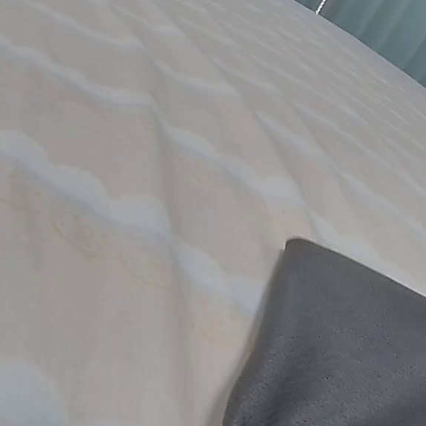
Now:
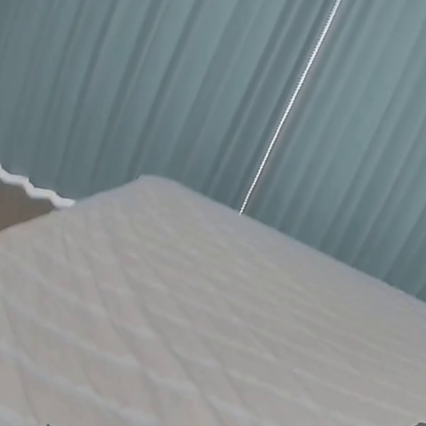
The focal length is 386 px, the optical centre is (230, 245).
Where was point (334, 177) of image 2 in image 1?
out of view
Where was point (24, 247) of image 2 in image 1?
out of view
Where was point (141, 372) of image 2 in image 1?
[145, 57]
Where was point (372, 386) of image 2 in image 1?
out of view
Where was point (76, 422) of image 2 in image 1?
out of view
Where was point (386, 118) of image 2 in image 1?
out of view
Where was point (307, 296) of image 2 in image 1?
[394, 92]
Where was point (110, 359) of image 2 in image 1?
[95, 33]
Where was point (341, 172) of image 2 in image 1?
out of view
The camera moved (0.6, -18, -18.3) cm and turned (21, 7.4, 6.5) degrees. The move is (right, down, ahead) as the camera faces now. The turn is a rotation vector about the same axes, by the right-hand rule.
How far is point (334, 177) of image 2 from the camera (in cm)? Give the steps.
In image 1: out of view, so can't triangulate
Depth by eye ≈ 173.3 cm
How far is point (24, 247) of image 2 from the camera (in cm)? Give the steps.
In image 1: out of view, so can't triangulate
Depth by eye ≈ 57.5 cm
